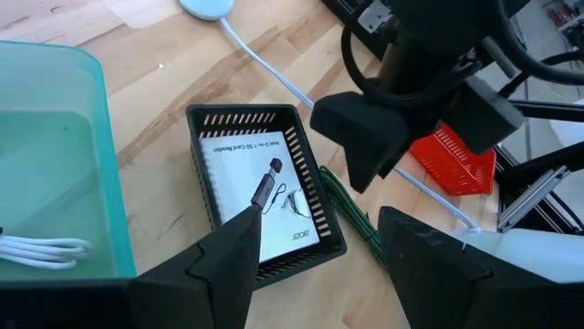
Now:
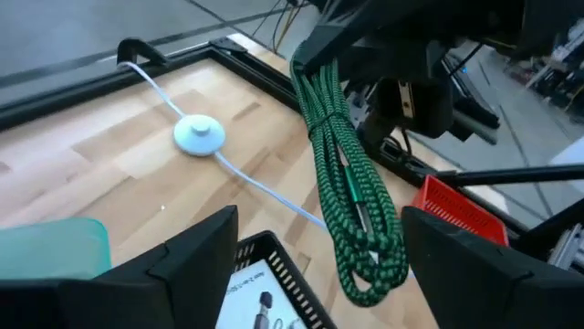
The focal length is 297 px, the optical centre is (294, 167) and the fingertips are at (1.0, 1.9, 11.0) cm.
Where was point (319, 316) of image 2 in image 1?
[317, 192]
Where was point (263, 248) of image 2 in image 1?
[282, 121]
